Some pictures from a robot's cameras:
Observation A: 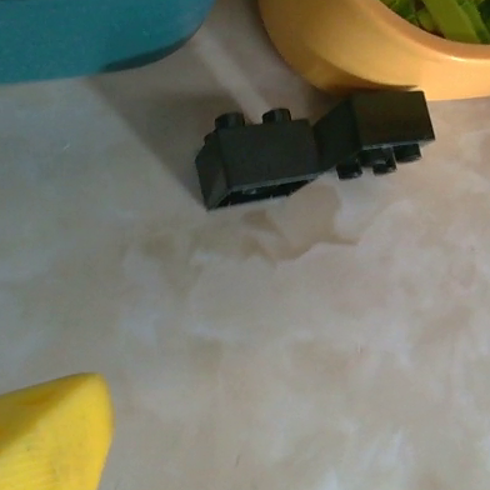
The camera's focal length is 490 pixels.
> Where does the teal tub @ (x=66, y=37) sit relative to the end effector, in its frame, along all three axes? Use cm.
left 6.1 cm; up 6.0 cm; forward 6.0 cm
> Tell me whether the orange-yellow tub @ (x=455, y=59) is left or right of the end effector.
right
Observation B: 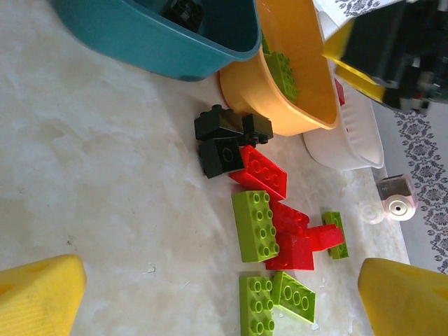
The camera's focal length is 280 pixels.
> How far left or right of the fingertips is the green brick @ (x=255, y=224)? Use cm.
right 3.1 cm
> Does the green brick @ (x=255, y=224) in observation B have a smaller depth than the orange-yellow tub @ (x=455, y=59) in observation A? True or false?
false
